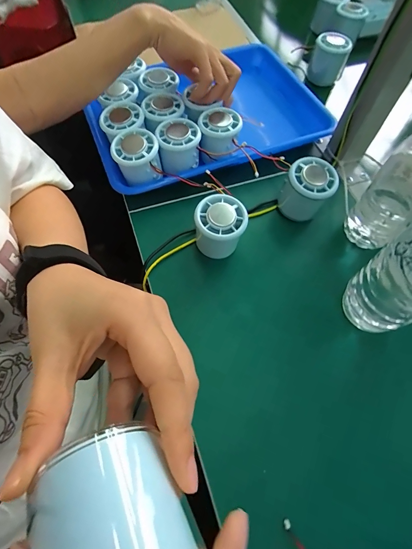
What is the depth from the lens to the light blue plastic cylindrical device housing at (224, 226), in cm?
33.5
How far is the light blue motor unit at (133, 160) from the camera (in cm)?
36.8
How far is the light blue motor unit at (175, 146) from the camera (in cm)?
38.2
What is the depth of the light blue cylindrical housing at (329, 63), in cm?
49.4
